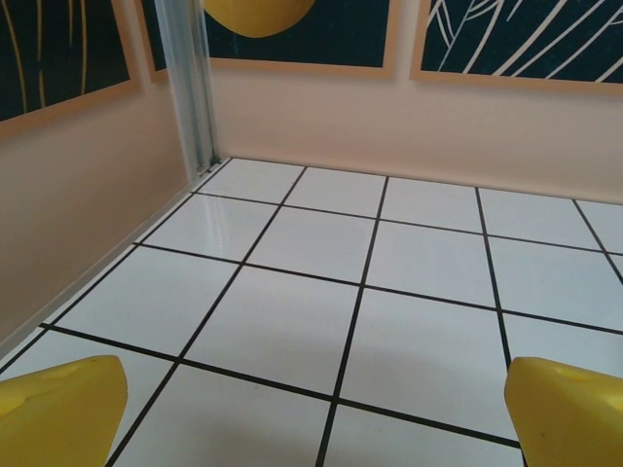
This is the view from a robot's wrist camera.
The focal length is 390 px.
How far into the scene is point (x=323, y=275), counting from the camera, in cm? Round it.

31 cm

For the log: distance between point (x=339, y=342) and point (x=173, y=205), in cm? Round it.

24 cm

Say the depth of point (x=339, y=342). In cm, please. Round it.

25 cm

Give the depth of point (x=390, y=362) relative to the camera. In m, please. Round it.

0.24 m

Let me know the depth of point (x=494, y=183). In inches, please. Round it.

18 in

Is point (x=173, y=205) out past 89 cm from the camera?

no

